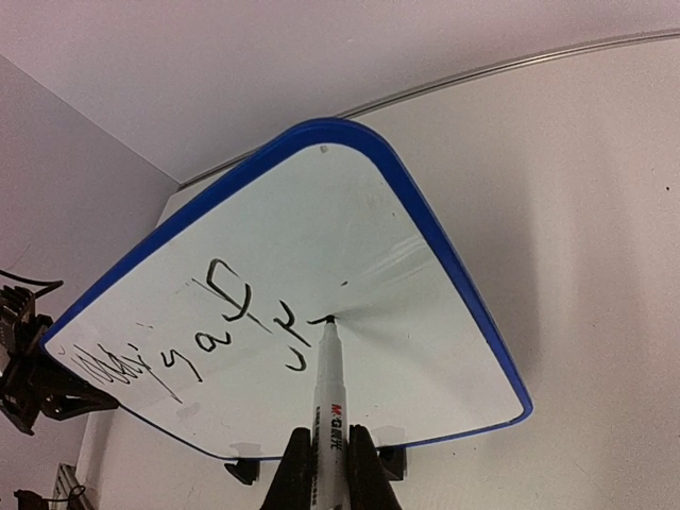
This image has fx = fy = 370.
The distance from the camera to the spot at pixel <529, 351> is 22.5 centimetres.
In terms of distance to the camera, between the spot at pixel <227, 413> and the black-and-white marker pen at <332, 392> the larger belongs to the spot at pixel <227, 413>.
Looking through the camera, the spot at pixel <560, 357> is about 20.9 centimetres away.
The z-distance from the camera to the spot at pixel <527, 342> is 22.9 centimetres.
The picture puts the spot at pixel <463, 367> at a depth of 15.2 centimetres.
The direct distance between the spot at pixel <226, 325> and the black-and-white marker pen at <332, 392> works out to 6.8 centimetres.
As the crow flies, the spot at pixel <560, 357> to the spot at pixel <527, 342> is 2.7 centimetres.
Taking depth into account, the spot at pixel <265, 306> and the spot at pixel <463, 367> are 9.1 centimetres apart.
